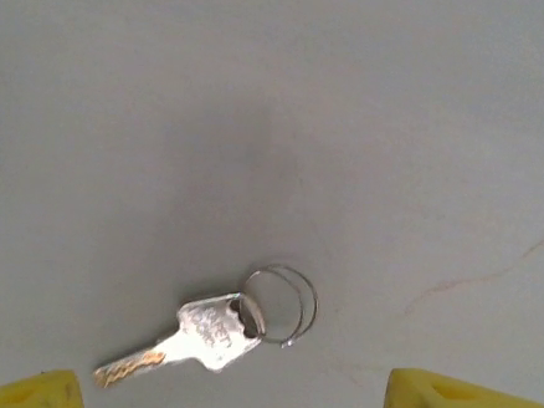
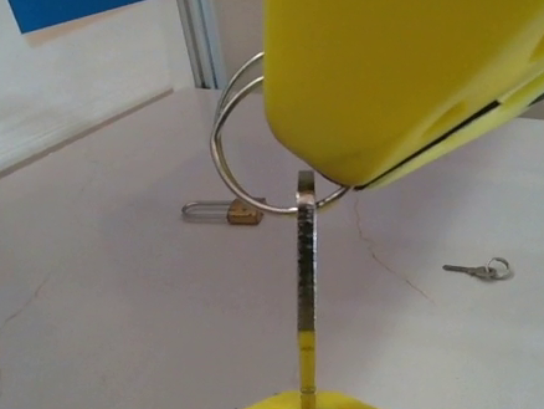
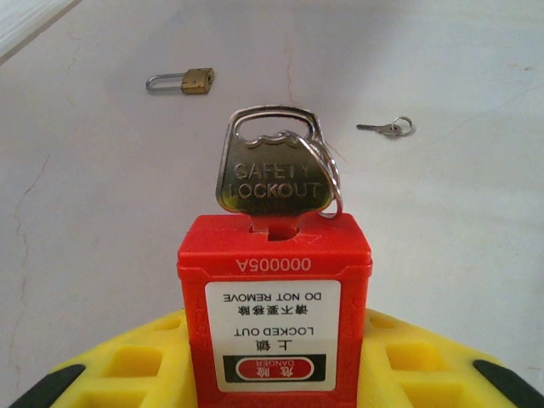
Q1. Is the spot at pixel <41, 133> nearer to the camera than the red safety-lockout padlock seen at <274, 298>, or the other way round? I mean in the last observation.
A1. the red safety-lockout padlock seen at <274, 298>

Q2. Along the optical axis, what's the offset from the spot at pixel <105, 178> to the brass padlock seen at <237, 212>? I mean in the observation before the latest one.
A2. -11.5 cm

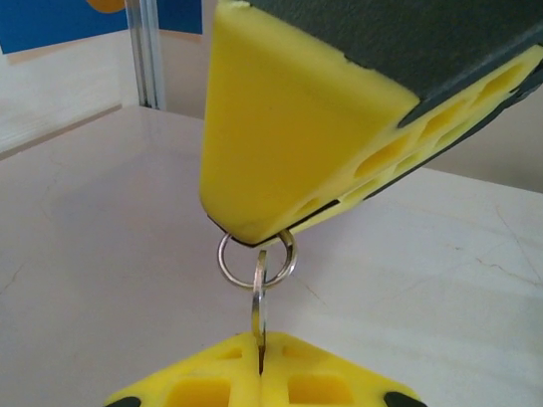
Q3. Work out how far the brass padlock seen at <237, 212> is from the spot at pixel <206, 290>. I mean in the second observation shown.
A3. 8.7 cm

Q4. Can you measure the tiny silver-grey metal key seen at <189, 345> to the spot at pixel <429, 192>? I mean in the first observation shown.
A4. 8.0 cm

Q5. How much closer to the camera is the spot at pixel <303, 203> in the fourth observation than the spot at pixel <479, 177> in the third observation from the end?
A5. 35.9 cm

